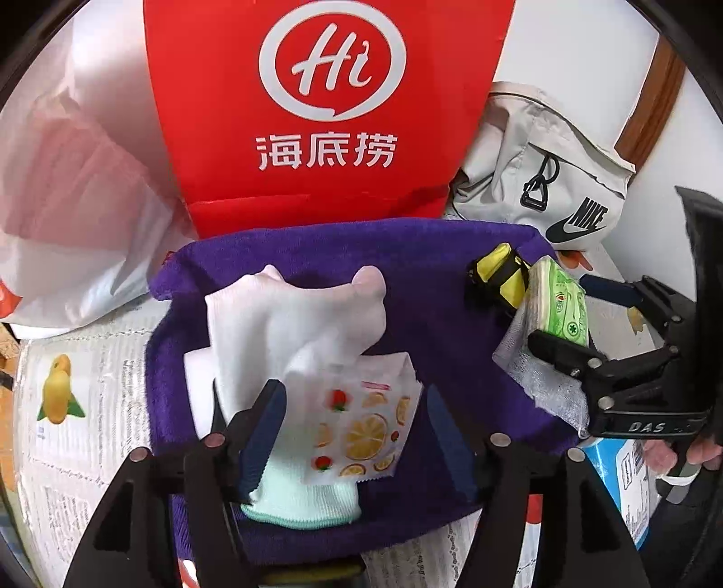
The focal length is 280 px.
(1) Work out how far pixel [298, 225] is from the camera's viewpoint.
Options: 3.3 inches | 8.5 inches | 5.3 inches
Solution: 8.5 inches
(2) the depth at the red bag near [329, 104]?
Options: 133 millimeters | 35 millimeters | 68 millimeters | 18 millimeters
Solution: 133 millimeters
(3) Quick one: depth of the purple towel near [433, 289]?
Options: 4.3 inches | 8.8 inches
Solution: 8.8 inches
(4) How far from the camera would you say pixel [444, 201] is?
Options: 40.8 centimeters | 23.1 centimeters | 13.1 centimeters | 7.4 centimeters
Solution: 23.1 centimeters
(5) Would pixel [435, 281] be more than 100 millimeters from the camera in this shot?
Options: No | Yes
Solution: Yes
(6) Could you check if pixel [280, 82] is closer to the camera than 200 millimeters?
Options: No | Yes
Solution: Yes
